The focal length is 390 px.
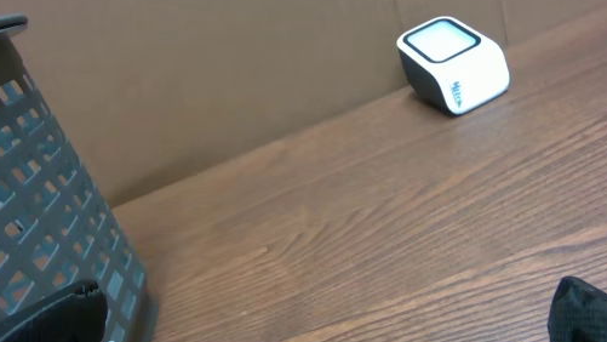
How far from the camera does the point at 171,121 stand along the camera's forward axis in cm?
63.9

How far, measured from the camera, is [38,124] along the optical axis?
29.7cm

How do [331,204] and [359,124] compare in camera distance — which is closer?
[331,204]

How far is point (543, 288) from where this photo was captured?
0.835 ft

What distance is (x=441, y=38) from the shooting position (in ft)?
1.604

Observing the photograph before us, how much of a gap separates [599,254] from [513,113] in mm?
216

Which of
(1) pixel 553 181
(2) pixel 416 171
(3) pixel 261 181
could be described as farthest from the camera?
(3) pixel 261 181

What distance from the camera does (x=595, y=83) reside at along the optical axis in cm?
41.6

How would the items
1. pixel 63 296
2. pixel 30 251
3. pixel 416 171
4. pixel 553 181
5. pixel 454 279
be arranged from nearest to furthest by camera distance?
pixel 63 296
pixel 30 251
pixel 454 279
pixel 553 181
pixel 416 171

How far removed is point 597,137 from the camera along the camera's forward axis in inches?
13.60

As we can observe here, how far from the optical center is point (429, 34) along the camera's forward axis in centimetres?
50.1

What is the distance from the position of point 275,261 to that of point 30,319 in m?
0.325

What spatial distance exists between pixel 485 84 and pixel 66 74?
59.1cm

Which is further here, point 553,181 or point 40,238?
point 553,181

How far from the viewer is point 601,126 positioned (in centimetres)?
35.6

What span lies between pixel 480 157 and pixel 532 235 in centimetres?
11.9

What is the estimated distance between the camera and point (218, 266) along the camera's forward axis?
420mm

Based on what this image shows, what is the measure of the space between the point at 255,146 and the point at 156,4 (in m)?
0.255

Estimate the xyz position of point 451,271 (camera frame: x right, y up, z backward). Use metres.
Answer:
(0.112, -0.075, -0.295)

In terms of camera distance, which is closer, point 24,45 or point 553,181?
point 553,181

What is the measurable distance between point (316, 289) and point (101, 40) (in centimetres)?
48.2

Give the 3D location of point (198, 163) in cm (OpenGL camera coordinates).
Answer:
(-17.9, 1.4, -67.6)

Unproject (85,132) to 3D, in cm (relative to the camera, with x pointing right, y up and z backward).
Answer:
(-35.3, 6.2, -64.4)
